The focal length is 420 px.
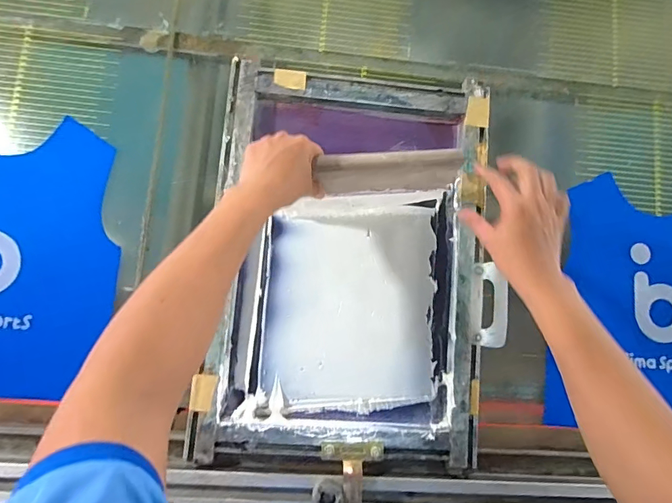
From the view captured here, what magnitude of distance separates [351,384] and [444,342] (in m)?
0.152

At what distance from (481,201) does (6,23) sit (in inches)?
30.87

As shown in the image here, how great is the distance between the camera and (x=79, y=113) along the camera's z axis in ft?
2.164

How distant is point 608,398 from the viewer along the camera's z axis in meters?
0.390

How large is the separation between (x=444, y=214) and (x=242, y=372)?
0.386 meters

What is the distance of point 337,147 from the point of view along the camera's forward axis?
26.55 inches

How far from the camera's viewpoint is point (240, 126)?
0.639 metres

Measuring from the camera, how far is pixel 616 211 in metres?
0.688

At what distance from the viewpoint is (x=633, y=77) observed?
2.355 ft

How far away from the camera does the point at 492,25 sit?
2.409 ft

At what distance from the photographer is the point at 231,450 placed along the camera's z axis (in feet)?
1.925

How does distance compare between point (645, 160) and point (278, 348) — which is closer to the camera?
point (278, 348)

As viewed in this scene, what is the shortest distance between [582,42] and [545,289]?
53.8cm

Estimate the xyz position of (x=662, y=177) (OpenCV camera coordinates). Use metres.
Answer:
(0.553, -0.125, 0.700)

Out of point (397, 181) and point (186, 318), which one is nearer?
point (186, 318)

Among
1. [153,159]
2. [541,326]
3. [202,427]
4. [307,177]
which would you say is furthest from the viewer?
[153,159]

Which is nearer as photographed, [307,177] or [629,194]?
[307,177]

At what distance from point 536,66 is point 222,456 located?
80.3cm

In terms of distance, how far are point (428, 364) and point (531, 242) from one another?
0.864ft

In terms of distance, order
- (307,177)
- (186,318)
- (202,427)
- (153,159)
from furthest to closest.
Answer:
(153,159) → (202,427) → (307,177) → (186,318)

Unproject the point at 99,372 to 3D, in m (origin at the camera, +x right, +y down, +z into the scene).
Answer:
(-0.156, 0.080, 0.286)

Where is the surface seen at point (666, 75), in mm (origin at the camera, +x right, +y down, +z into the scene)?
(575, -306, 720)

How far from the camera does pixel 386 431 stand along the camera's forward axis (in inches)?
23.34
